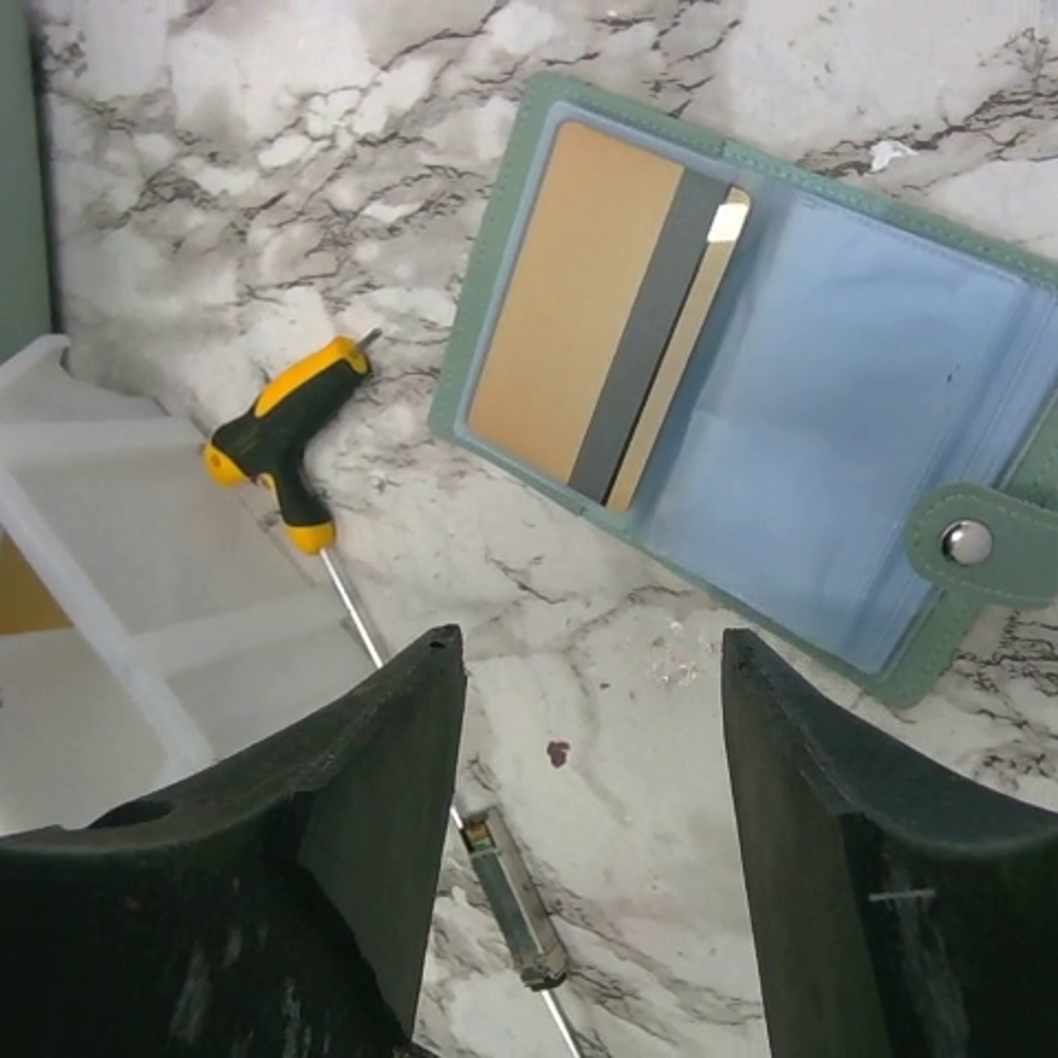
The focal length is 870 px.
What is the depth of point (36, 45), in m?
0.329
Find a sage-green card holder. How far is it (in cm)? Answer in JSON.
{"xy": [805, 386], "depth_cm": 20.0}
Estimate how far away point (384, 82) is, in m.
0.254
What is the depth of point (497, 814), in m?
0.284
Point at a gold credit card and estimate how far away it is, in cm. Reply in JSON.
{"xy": [629, 236], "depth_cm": 21.2}
